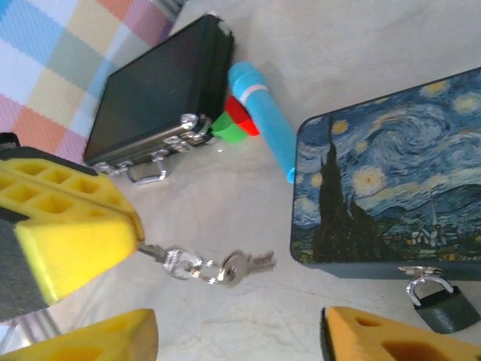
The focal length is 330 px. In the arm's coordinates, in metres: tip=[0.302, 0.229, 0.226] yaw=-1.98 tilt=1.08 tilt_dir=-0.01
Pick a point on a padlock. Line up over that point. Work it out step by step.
Padlock: at (442, 309)
Spot straight below the gripper: (406, 356)
Gap right in the image ≈ 0.034 m
Gap up in the image ≈ 0.027 m
Image right, in the arm's axes = (cos(yaw), sin(yaw)) = (cos(-1.98), sin(-1.98)) = (-0.398, -0.917)
Image up, in the arm's axes = (-sin(yaw), cos(yaw)) = (0.917, -0.398)
Move = gap right × image right + gap up × image up = 0.034 × (-0.398, -0.917) + 0.027 × (0.917, -0.398) = (0.011, -0.042) m
Goal = tip + move = (0.302, 0.229) + (0.011, -0.042) = (0.313, 0.187) m
Distance to move = √(0.011² + (-0.042)²) = 0.043 m
Lined up before the move (within 0.02 m)? 0.043 ≥ 0.02, so no
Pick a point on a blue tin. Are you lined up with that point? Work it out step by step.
Blue tin: at (406, 193)
Spot straight below the gripper: (406, 356)
Gap right in the image ≈ 0.037 m
Gap up in the image ≈ 0.093 m
Image right, in the arm's axes = (cos(yaw), sin(yaw)) = (cos(-1.98), sin(-1.98)) = (-0.398, -0.917)
Image up, in the arm's axes = (-sin(yaw), cos(yaw)) = (0.917, -0.398)
Move = gap right × image right + gap up × image up = 0.037 × (-0.398, -0.917) + 0.093 × (0.917, -0.398) = (0.071, -0.071) m
Goal = tip + move = (0.302, 0.229) + (0.071, -0.071) = (0.373, 0.158) m
Distance to move = √(0.071² + (-0.071)²) = 0.100 m
Lined up (within 0.02 m)? 0.100 ≥ 0.02, so no
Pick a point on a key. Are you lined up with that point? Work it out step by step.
Key: at (179, 262)
Spot straight below the gripper: (406, 356)
Gap right in the image ≈ -0.040 m
Gap up in the image ≈ 0.030 m
Image right, in the arm's axes = (cos(yaw), sin(yaw)) = (cos(-1.98), sin(-1.98)) = (-0.398, -0.917)
Image up, in the arm's axes = (-sin(yaw), cos(yaw)) = (0.917, -0.398)
Move = gap right × image right + gap up × image up = -0.040 × (-0.398, -0.917) + 0.030 × (0.917, -0.398) = (0.043, 0.025) m
Goal = tip + move = (0.302, 0.229) + (0.043, 0.025) = (0.345, 0.254) m
Distance to move = √(0.043² + 0.025²) = 0.050 m
Lined up (within 0.02 m)? 0.050 ≥ 0.02, so no
